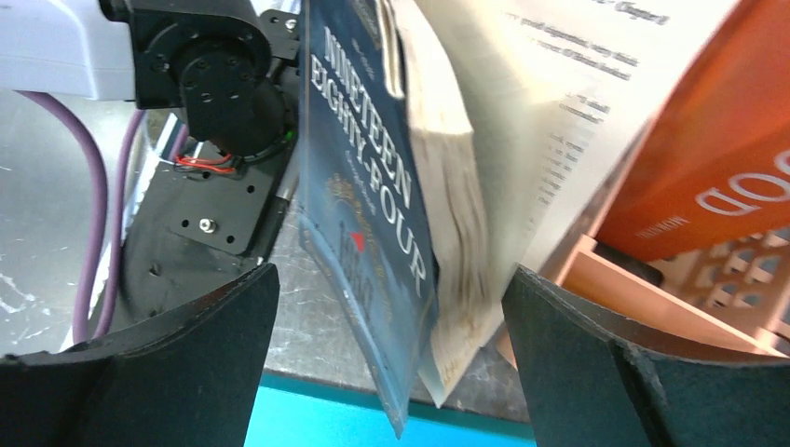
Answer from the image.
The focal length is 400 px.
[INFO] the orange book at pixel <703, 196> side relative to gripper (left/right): right
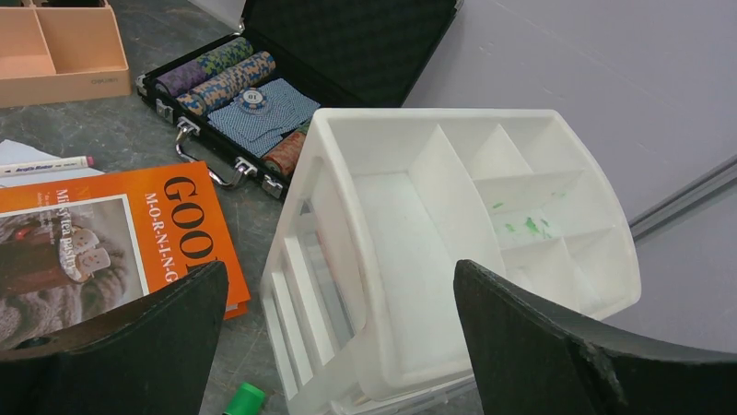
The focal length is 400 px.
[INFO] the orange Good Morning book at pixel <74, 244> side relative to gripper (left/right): left
